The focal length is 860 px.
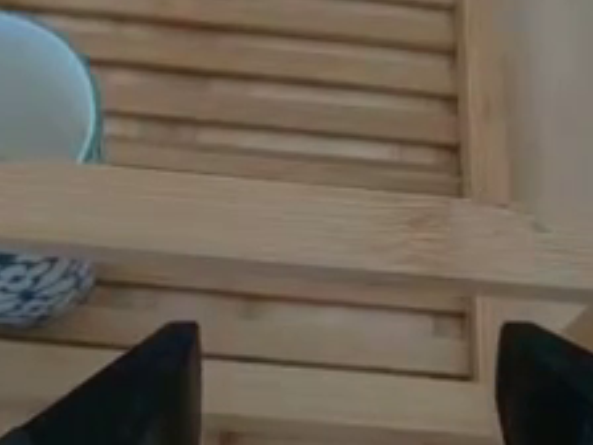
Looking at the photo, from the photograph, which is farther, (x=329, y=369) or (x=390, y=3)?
(x=390, y=3)

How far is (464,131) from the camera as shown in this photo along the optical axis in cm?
38.9

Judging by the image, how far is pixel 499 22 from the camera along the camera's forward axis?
0.433 m

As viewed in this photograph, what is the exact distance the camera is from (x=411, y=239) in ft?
0.598

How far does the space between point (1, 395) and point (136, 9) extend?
0.199 m

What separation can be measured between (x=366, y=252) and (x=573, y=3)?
1.034 ft

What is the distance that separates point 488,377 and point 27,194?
213 millimetres

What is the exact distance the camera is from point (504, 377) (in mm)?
105

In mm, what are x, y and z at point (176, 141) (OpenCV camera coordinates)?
(-54, -36, 386)

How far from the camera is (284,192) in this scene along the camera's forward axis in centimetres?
18.7

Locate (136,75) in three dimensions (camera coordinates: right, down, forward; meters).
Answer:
(-0.075, -0.069, 0.402)

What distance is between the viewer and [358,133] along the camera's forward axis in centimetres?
39.5

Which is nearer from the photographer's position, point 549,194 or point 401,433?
point 401,433

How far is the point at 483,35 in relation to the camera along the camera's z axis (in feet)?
1.344

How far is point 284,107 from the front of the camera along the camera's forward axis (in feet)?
1.303

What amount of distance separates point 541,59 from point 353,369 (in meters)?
0.188

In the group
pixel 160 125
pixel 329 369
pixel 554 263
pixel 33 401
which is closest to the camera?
pixel 554 263

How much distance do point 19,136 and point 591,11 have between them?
0.308m

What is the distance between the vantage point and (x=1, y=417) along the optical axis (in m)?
0.328

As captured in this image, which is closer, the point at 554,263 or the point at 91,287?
the point at 554,263

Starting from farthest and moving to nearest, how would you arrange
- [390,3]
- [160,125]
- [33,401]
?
[390,3]
[160,125]
[33,401]

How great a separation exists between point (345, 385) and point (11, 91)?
0.156 metres

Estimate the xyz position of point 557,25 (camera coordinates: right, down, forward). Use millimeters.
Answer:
(132, -100, 435)
